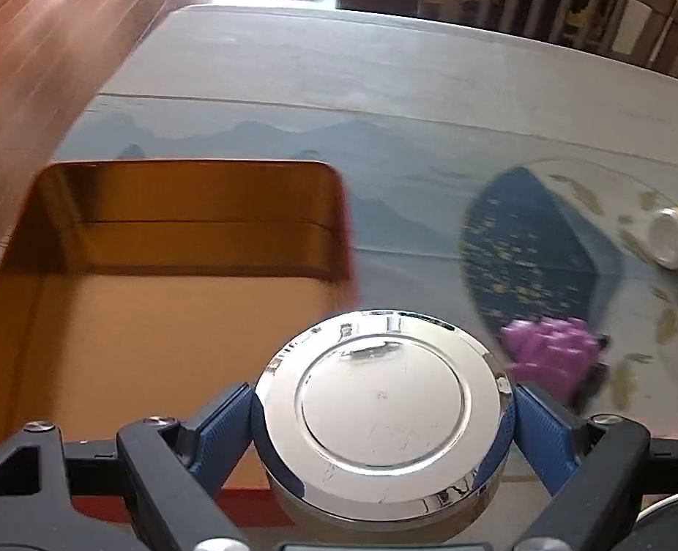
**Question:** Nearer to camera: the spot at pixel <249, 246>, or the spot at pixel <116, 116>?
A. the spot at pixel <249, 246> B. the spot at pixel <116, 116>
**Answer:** A

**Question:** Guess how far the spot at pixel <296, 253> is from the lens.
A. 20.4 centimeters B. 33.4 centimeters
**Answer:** B

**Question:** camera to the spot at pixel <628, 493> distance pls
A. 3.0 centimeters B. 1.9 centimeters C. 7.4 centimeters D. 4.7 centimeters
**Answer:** C

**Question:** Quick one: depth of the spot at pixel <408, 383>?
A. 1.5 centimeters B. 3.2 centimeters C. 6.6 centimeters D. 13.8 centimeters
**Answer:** D

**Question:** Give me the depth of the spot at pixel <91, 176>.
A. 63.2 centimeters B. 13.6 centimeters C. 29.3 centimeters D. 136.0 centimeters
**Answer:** C

